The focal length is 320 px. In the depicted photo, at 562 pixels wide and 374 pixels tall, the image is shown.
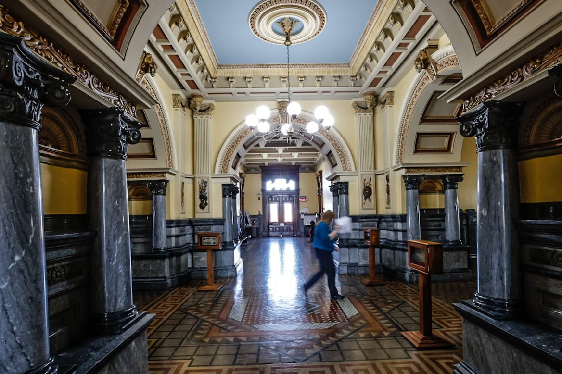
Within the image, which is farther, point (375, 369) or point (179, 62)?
point (179, 62)

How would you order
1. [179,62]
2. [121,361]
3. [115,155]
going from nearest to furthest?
[121,361] < [115,155] < [179,62]

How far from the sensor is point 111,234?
8.57ft

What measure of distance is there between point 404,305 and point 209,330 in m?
3.28

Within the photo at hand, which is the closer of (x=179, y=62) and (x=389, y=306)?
(x=389, y=306)

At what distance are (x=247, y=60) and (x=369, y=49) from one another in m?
2.68

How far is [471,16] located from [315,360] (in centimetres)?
366

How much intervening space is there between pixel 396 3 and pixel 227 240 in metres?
6.17

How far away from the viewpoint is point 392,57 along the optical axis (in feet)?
21.4

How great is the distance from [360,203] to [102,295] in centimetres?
665

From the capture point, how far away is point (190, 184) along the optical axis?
8.21m

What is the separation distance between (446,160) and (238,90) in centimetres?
521

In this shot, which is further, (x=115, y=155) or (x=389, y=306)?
(x=389, y=306)

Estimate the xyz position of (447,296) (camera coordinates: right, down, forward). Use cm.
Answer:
(313, 207, 583)

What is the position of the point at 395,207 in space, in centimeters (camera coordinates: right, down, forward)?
(280, 53, 770)

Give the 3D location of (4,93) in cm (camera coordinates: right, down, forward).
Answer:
(-140, -47, 166)

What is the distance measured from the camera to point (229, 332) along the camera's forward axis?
4.28m

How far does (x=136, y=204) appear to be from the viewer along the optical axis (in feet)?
24.1

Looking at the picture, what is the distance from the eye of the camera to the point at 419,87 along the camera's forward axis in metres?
6.70

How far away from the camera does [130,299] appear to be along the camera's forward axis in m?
2.72

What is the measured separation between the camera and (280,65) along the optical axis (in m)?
7.66

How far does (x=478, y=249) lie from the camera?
9.34 ft

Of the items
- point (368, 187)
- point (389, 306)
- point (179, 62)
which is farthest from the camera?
point (368, 187)
